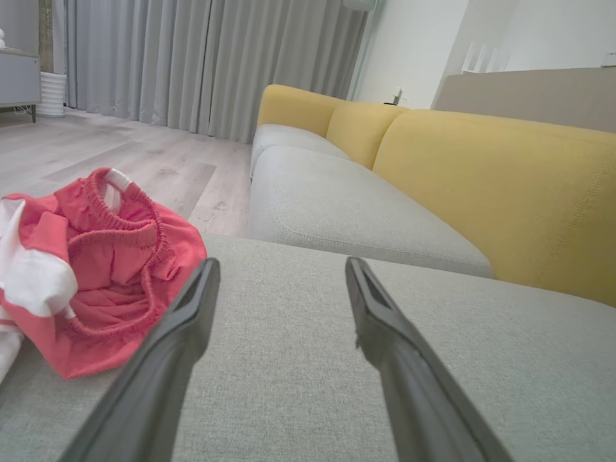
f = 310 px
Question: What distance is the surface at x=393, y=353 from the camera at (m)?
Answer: About 0.08 m from the camera.

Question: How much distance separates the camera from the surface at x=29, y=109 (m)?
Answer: 2.41 m from the camera.

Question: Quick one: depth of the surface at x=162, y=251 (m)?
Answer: About 0.25 m from the camera.

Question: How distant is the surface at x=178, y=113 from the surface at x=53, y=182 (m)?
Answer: The distance is about 2.34 m.

